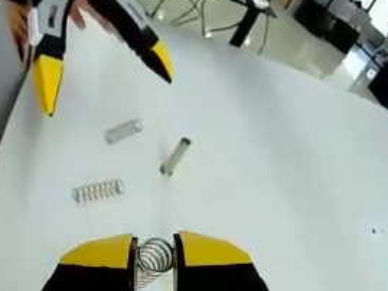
In camera coordinates, the surface at (x=175, y=124) has a depth of 43 cm.
Comparing the surface at (x=7, y=167) and the surface at (x=323, y=197), the more distant object is the surface at (x=323, y=197).
The z-distance from the camera to the surface at (x=39, y=13) is 22 cm.
In this photo, of the surface at (x=369, y=166) and the surface at (x=349, y=20), the more distant one is the surface at (x=349, y=20).
The surface at (x=358, y=5) lies at roughly 468 cm from the camera.
In the real scene, the surface at (x=323, y=197) and the surface at (x=175, y=124) are separated by 28 cm, point to point.
Going straight from the surface at (x=349, y=20) to the surface at (x=7, y=167) covers 576 cm.
